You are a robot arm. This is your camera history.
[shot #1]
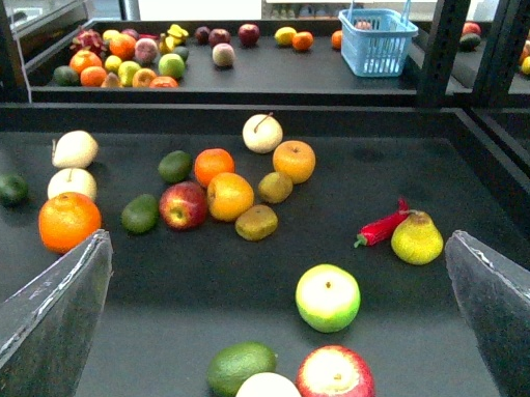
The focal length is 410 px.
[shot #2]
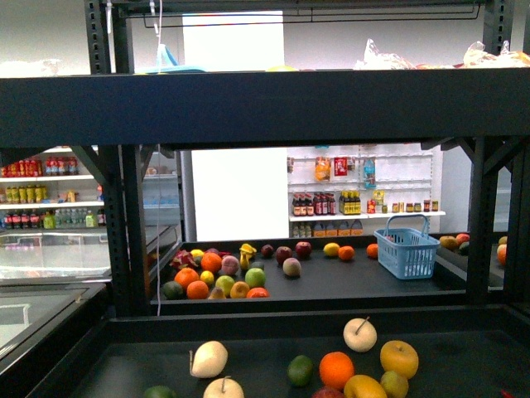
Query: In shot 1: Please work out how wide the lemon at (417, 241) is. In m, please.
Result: 0.07m
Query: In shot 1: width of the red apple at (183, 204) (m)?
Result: 0.08m
